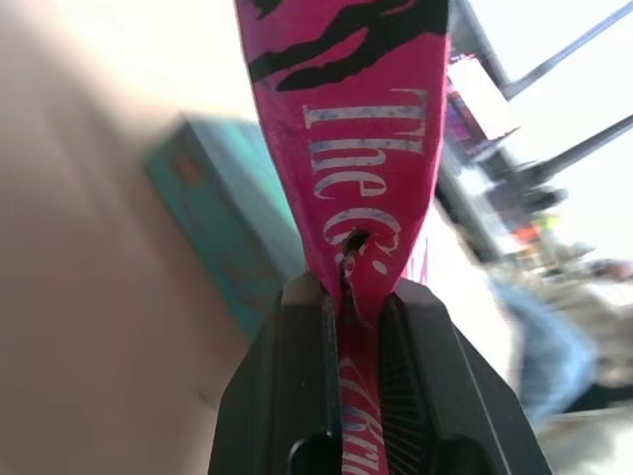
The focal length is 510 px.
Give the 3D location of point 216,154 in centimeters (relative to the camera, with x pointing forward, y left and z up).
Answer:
(23.3, 4.6, 3.8)

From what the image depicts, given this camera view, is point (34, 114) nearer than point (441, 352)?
No

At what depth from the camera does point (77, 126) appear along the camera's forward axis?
8.37 inches

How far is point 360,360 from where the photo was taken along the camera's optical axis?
0.083 metres

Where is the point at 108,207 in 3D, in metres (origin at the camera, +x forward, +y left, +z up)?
(0.202, 0.084, 0.012)

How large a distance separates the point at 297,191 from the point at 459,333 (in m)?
0.032

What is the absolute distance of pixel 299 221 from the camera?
0.078 m

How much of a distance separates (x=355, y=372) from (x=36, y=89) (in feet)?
0.624

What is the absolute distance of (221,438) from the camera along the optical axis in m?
0.062

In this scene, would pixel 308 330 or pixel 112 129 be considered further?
pixel 112 129

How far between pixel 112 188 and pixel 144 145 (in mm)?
42

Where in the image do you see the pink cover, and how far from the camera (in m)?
(353, 69), 0.063 m

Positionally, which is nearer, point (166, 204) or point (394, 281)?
point (394, 281)

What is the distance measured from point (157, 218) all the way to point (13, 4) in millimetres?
115

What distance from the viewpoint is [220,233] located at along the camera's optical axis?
230 millimetres

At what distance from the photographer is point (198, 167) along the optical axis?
0.230m

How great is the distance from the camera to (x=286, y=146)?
0.070 m

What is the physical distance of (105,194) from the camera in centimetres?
20.5
